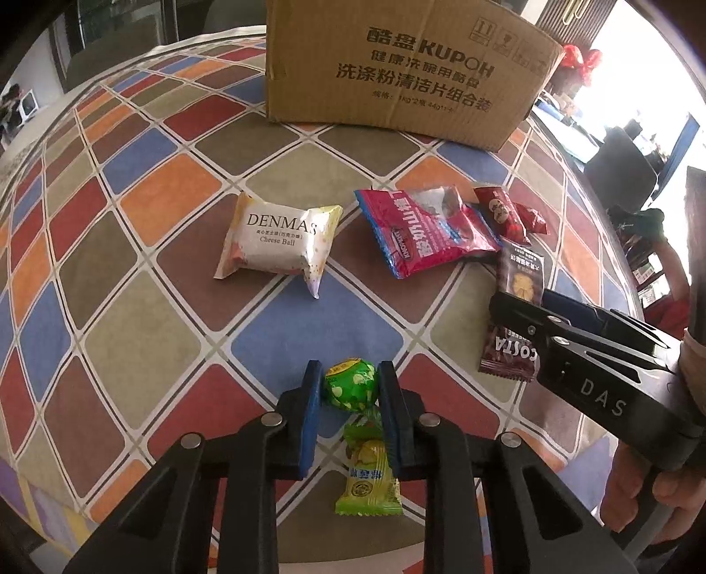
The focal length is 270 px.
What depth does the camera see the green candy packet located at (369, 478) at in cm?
9.7 centimetres.

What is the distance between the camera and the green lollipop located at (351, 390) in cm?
10.1 centimetres.

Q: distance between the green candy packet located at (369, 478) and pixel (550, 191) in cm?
32.7 centimetres.

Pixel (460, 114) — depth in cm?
17.9 centimetres.

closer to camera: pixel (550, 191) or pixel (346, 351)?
Pixel (346, 351).

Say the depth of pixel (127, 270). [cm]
12.5 centimetres.

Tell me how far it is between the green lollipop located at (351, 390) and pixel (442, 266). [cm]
9.9 centimetres.

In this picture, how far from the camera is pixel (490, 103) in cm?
16.3 centimetres.

